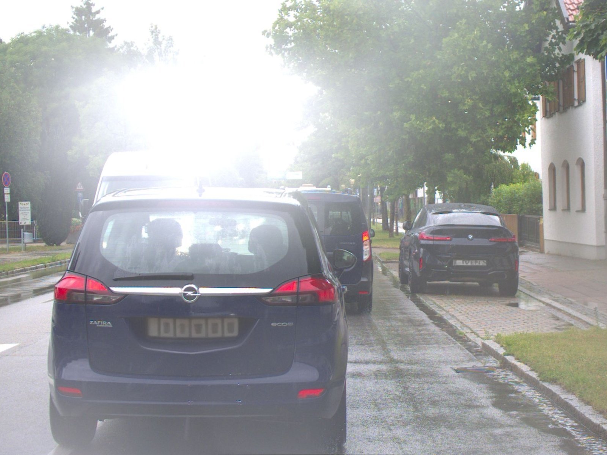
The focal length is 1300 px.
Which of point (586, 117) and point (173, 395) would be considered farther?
point (586, 117)

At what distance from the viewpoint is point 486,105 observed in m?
33.6

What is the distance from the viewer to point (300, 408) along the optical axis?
7167mm

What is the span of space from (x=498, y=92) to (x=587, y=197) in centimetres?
459

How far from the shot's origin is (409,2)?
36.1 m

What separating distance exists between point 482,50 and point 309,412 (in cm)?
2663

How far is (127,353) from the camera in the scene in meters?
7.20

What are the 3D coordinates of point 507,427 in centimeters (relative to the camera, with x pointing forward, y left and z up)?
(923, -145, -141)

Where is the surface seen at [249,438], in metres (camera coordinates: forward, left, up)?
(7.16, 0.30, -1.15)

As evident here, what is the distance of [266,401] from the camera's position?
7.12 m

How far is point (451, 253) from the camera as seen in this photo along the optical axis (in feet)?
73.4

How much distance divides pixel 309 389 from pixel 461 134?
27.5 meters

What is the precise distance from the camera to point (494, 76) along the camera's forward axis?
115 ft

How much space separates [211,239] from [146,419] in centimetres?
105

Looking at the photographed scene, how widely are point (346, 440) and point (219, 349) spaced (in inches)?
33.9

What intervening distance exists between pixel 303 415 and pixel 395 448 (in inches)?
54.4

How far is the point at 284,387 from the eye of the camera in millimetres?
7192

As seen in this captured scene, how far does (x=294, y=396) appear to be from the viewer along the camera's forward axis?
23.6ft

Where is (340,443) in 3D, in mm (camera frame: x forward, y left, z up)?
(7199, -203, -1191)

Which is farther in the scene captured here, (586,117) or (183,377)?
(586,117)

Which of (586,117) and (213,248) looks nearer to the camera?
(213,248)

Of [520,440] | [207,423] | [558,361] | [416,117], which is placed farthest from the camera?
[416,117]

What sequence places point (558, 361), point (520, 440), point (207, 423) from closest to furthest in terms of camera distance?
point (207, 423)
point (520, 440)
point (558, 361)
